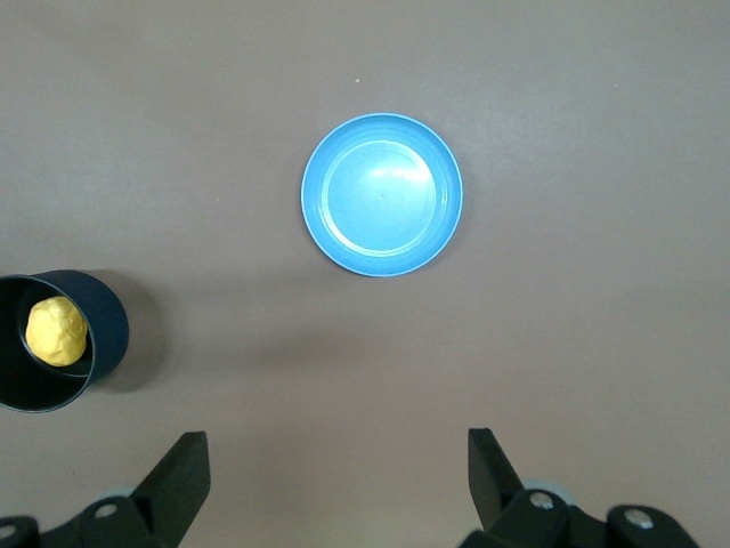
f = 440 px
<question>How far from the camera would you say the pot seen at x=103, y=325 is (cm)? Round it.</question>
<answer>~54 cm.</answer>
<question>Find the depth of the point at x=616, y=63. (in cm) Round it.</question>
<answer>~53 cm.</answer>
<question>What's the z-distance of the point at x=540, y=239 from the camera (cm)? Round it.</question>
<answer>~56 cm.</answer>
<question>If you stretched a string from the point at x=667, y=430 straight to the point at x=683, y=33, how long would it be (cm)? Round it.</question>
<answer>~51 cm.</answer>
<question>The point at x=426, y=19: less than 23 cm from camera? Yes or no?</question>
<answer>No.</answer>
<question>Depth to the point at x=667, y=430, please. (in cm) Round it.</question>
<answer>~60 cm.</answer>
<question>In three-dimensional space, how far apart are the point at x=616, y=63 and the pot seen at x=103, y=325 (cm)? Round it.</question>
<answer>~70 cm.</answer>
